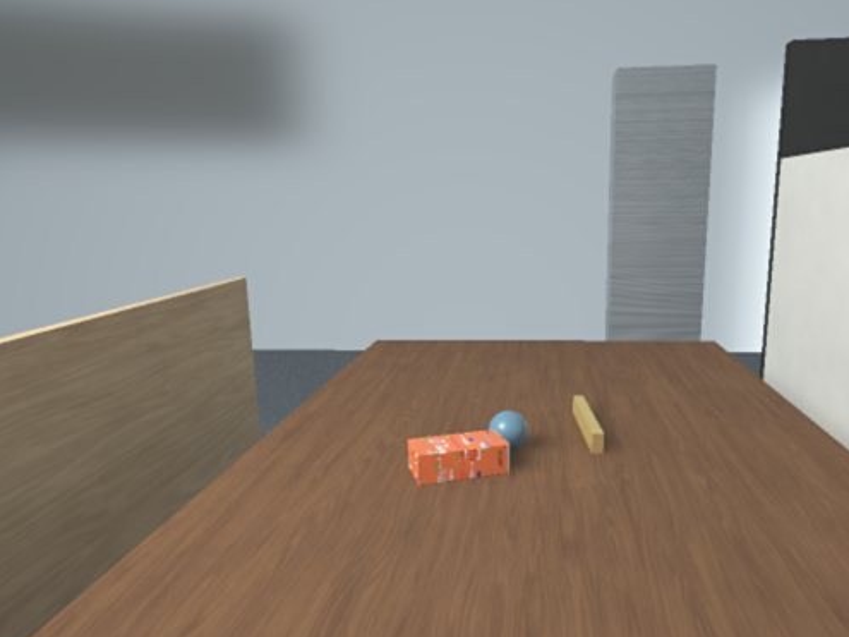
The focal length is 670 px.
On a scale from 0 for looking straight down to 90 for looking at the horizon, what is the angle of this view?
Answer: 80°
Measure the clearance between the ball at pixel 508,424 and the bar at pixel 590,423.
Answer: 7 cm
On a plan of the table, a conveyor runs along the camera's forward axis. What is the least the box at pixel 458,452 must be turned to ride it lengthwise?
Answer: 77°
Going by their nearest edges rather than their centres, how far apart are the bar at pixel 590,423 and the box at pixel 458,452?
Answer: 10 cm
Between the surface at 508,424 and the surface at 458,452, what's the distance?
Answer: 8 cm
